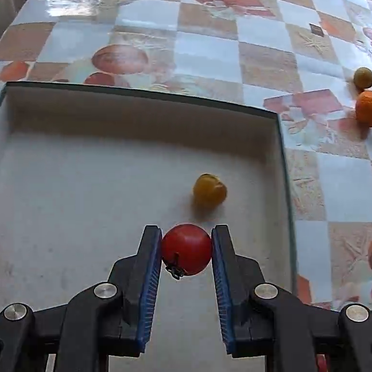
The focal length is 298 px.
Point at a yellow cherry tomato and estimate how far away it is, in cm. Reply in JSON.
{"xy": [210, 190], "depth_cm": 19.0}
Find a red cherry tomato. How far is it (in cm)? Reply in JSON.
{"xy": [186, 247], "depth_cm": 11.1}
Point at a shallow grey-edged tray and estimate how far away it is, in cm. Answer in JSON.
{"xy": [282, 165], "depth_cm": 19.4}
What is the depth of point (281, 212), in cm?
18.6
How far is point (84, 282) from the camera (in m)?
0.166
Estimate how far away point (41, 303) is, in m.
0.154
